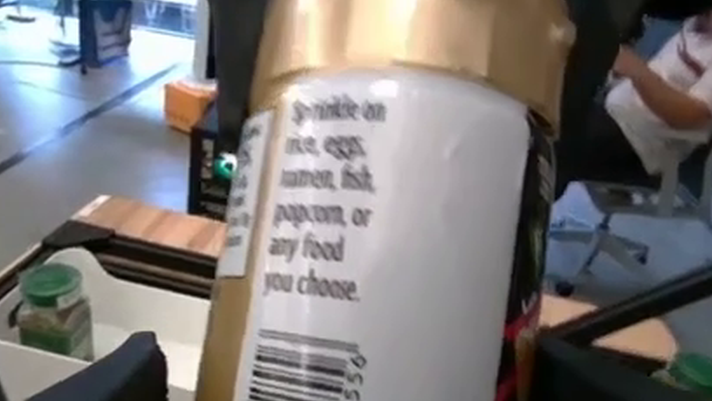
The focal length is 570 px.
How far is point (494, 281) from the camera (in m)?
0.08
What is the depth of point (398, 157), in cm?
8.2
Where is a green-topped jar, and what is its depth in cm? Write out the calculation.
Pixel: (54, 307)
Edges: (18, 312), (89, 312)
Size in the image = 89 - 18 = 71 px
True size ≈ 5.2 cm
Depth = focal length * true size / size in the image = 570 * 5.2 / 71 = 41.7 cm
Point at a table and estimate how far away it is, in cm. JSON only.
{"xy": [145, 220], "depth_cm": 73.0}
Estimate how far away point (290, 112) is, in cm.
8.9
